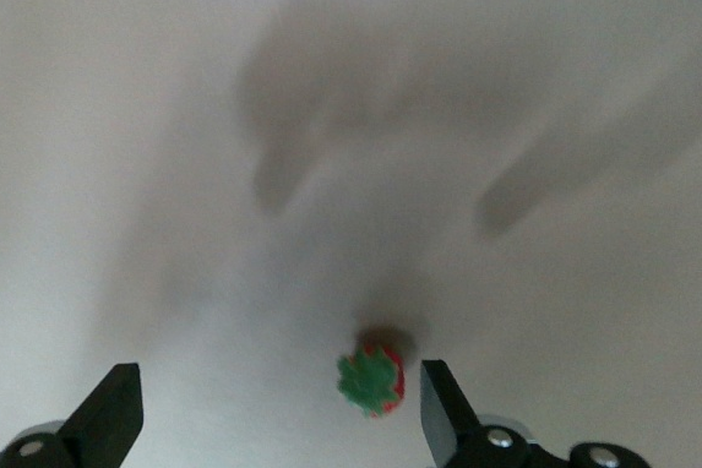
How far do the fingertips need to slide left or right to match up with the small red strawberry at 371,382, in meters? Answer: right: 0.038m
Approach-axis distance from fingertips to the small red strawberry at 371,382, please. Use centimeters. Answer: 4.7cm
